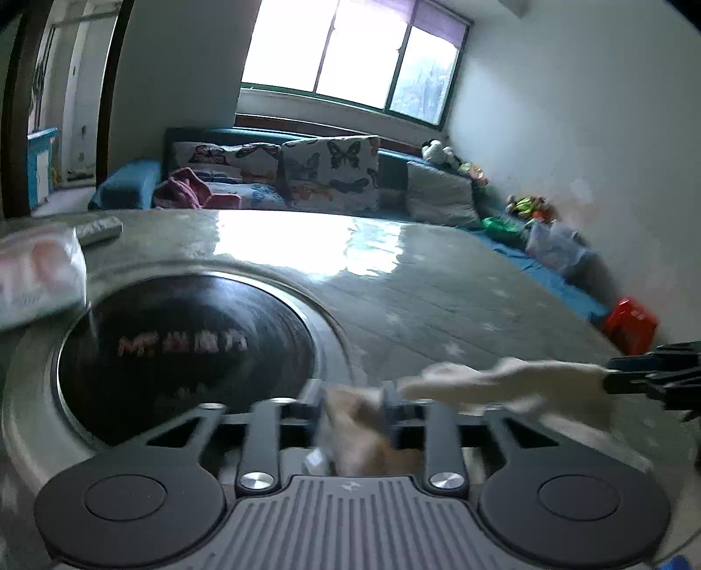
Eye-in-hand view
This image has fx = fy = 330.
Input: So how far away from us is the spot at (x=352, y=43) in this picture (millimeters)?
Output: Around 2153 mm.
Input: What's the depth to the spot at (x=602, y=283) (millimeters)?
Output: Around 1719 mm.
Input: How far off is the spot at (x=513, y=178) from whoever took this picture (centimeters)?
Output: Around 230.8 cm.
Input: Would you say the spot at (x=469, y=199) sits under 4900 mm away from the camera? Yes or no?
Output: Yes.
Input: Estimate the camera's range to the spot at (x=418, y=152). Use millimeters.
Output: Around 2537 mm.
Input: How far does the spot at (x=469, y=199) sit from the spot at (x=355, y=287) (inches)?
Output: Around 88.1 in.
